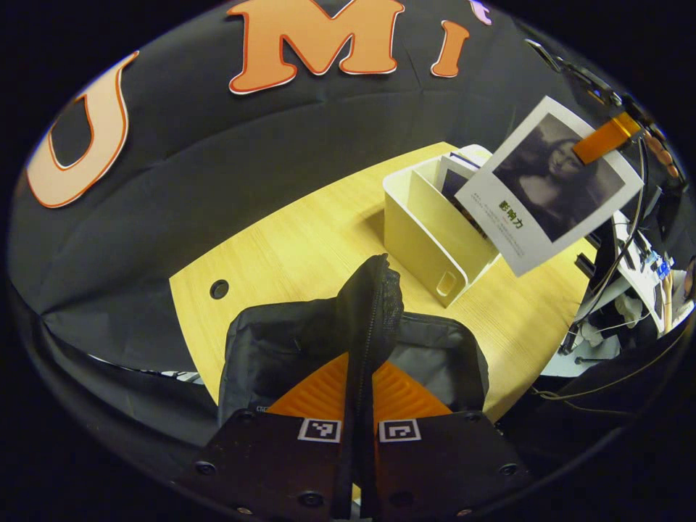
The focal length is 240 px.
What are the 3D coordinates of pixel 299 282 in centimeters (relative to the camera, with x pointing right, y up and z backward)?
(-10.5, -5.2, -49.2)

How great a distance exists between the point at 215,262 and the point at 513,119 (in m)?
1.12

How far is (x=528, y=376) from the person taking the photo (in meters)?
0.32

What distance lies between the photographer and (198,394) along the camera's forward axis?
54.9 cm

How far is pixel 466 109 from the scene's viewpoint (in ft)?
1.80

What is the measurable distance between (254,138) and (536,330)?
2.502 feet

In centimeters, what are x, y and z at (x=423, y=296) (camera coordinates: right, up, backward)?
(15.6, -8.2, -45.3)

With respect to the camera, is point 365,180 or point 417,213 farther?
point 365,180

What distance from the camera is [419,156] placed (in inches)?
28.59

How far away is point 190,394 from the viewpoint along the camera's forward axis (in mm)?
517

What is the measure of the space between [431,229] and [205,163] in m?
0.49

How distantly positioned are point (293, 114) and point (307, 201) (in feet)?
0.98

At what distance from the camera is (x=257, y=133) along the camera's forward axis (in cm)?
36.7

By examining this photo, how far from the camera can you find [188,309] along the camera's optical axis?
0.47 m

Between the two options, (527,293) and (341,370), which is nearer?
(341,370)

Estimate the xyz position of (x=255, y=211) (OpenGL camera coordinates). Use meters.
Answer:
(-0.244, 0.149, -0.565)

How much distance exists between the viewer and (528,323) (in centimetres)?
38.6

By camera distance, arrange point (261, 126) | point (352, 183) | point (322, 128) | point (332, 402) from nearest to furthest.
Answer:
point (332, 402) < point (261, 126) < point (322, 128) < point (352, 183)

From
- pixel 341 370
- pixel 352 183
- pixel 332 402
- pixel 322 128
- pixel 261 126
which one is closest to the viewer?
pixel 332 402

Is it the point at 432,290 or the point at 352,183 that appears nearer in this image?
the point at 432,290

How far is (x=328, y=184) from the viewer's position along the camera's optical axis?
0.66 metres

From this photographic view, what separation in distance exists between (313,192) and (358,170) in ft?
0.55

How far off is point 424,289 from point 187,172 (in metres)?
0.55
